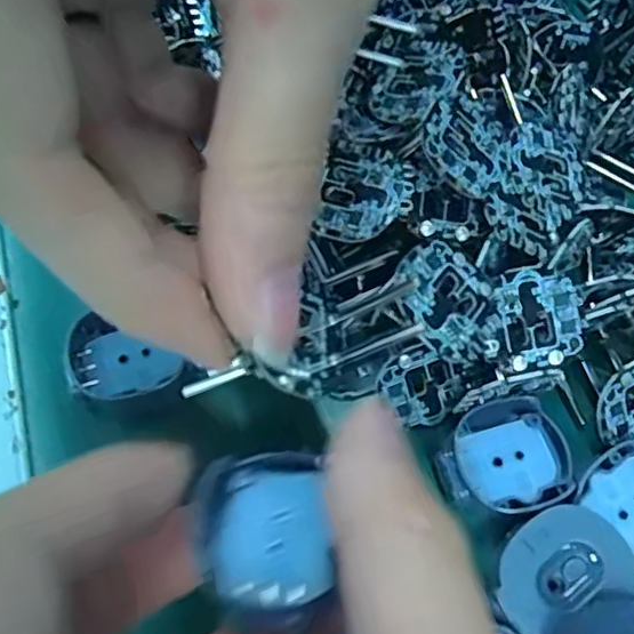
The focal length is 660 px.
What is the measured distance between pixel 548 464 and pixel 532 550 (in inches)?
0.87

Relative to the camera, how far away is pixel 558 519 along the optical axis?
13.5 centimetres

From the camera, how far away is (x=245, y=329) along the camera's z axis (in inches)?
3.83

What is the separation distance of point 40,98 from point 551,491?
0.12m

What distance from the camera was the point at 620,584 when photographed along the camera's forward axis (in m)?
0.13

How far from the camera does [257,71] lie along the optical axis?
9.1 cm

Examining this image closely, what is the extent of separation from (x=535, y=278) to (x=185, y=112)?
0.08m

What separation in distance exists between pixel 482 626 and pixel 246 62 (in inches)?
3.04

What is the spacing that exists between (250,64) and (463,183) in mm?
65

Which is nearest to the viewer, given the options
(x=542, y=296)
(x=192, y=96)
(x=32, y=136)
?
(x=32, y=136)

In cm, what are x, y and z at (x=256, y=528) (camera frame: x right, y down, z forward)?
(-1.0, 3.4, 10.7)

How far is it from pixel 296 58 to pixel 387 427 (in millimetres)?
55

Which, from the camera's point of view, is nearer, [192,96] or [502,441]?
[192,96]

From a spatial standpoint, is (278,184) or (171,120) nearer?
(278,184)

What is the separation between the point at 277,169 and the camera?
94 mm

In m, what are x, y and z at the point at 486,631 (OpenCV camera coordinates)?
(0.018, 0.034, 0.070)

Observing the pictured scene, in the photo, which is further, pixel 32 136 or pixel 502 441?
pixel 502 441

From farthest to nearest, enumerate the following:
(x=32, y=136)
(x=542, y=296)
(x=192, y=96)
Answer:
(x=542, y=296) → (x=192, y=96) → (x=32, y=136)

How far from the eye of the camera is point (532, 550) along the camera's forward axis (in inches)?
5.23

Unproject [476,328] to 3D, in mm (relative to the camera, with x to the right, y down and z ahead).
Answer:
(32, 2, 130)

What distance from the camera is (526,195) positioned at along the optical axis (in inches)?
5.94

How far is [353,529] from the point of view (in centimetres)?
8.5

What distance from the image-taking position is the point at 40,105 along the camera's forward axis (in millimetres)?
82
